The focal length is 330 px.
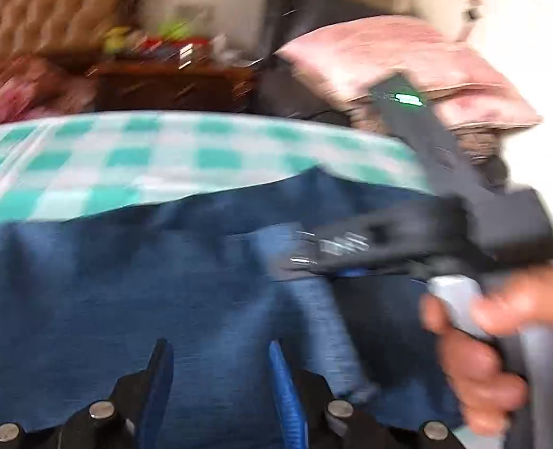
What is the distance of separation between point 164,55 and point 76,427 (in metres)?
1.280

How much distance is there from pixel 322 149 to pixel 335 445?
452mm

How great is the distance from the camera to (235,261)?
234mm

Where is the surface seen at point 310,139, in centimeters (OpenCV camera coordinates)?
(5.7, -13.6, 50.7)

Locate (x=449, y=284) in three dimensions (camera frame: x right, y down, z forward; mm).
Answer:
(69, 21, 115)

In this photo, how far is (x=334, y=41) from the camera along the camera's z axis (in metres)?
0.832

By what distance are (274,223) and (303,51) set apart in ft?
2.873

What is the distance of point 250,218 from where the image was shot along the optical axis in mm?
276

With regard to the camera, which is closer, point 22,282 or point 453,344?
point 453,344

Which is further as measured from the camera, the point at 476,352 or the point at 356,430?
the point at 476,352

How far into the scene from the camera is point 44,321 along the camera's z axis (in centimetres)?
16.0

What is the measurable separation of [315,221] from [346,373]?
0.152 metres

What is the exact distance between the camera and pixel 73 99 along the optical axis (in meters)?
0.911

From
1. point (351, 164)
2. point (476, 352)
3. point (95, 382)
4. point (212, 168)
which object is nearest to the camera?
point (476, 352)

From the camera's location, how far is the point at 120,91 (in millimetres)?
941

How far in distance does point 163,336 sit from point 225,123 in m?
0.393

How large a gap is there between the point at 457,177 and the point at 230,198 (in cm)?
20.6

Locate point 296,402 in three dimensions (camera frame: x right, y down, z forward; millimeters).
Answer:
(7, 49, 82)

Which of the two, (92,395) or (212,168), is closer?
(92,395)

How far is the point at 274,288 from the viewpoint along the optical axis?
0.728 feet

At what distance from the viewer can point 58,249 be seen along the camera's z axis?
7.59 inches

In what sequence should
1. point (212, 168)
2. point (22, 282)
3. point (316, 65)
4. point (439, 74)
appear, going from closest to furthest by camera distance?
point (22, 282), point (212, 168), point (439, 74), point (316, 65)

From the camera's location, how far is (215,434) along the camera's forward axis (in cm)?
14.0
